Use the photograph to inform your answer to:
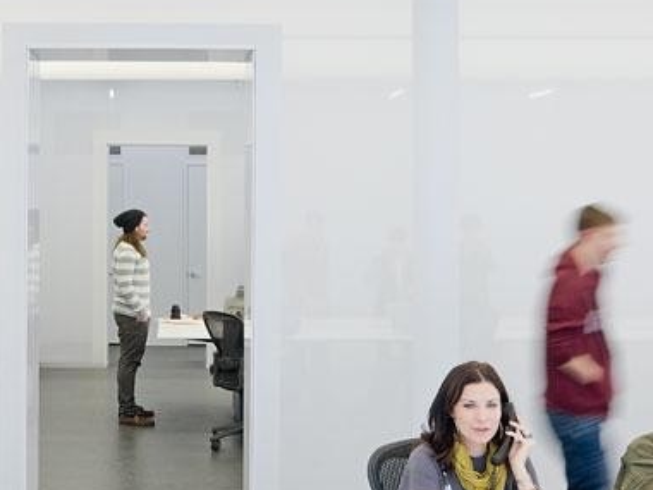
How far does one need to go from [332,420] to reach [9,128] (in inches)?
87.9

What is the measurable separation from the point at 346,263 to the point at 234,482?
2.17m

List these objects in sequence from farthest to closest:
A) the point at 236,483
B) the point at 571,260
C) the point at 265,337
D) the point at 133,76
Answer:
the point at 133,76
the point at 236,483
the point at 265,337
the point at 571,260

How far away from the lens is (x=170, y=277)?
56.7ft

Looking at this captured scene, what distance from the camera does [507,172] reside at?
21.8ft

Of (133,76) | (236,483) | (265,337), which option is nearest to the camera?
(265,337)

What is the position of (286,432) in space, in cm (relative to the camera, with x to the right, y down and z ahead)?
(-21, 97, 656)

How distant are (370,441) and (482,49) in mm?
2081

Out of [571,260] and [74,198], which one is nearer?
[571,260]

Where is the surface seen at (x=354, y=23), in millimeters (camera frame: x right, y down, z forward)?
(134, -1126, 6588)

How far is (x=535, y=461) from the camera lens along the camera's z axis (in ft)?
21.8

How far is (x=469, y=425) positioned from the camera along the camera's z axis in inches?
148

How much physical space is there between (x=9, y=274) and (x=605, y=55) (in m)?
3.22

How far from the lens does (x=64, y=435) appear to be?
9587 mm

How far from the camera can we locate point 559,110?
6.68m

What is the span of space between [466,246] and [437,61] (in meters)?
0.96

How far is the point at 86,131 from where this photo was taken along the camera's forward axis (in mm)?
13680

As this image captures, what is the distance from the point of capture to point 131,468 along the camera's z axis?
8.37 metres

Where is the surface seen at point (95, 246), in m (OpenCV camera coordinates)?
(-2.58, 0.02, 13.98)

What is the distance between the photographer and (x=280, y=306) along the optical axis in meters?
6.55

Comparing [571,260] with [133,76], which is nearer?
[571,260]

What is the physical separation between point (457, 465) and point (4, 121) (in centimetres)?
342

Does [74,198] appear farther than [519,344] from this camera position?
Yes
